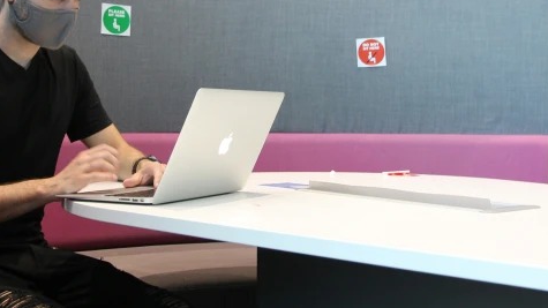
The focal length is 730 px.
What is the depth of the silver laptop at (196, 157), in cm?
124.7
